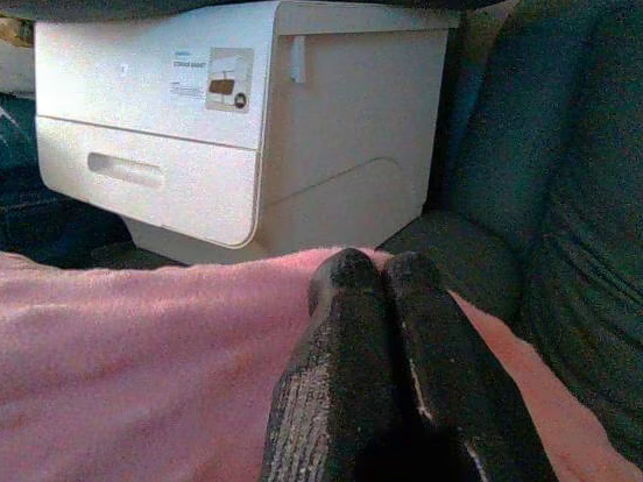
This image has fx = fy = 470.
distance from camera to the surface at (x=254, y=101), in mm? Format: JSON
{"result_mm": 359}

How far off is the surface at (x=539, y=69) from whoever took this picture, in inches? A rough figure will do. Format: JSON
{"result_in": 25}

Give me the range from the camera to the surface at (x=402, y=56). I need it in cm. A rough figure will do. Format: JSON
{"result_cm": 52}

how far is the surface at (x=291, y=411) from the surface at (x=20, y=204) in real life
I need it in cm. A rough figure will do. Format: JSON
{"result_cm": 65}

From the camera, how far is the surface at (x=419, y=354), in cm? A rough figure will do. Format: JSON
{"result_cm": 6}

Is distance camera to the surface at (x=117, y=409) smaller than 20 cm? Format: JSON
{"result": true}

